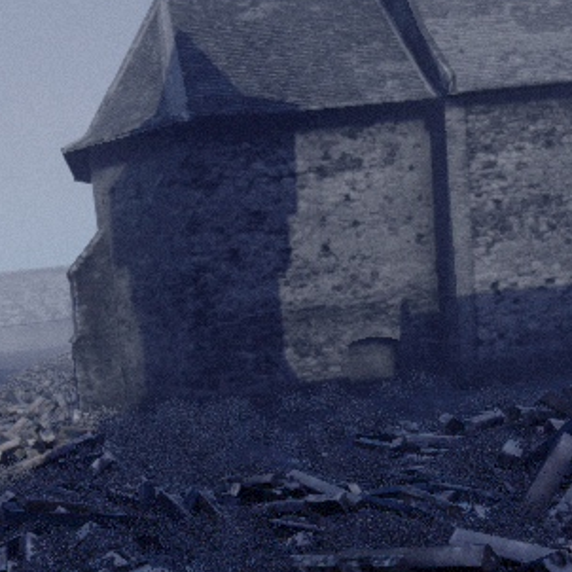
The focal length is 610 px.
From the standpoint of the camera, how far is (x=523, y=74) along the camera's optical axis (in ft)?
53.1

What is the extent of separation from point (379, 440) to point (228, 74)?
9884 millimetres

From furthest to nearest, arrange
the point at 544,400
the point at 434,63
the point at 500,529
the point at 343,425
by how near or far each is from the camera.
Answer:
the point at 434,63 > the point at 343,425 > the point at 544,400 > the point at 500,529

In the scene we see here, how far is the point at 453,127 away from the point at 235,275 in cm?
610

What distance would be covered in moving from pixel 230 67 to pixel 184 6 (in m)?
3.29

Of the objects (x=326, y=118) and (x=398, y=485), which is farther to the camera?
(x=326, y=118)

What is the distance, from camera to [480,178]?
16.1 m

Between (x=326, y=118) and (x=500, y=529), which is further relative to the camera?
(x=326, y=118)

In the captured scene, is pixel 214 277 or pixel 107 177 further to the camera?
pixel 107 177

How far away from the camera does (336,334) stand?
51.8 feet

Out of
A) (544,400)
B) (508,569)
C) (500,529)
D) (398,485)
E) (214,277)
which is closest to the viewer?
(508,569)

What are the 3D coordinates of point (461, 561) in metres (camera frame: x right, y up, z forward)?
(1.32, -2.15, 4.79)

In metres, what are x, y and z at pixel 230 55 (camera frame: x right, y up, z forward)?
(-1.59, 5.76, 16.43)

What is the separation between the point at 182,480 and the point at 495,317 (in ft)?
32.9

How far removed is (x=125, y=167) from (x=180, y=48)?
3.40m

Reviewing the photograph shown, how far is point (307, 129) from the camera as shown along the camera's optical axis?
1574 cm

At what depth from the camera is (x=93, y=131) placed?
16.3m

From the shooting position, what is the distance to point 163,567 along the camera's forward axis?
6.01 metres

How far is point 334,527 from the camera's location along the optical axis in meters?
6.46

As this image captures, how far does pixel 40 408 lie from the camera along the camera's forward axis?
14773 millimetres

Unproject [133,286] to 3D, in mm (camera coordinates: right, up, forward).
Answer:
(-4121, -40, 15879)

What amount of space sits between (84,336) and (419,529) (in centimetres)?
1188

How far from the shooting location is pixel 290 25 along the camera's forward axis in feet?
57.8
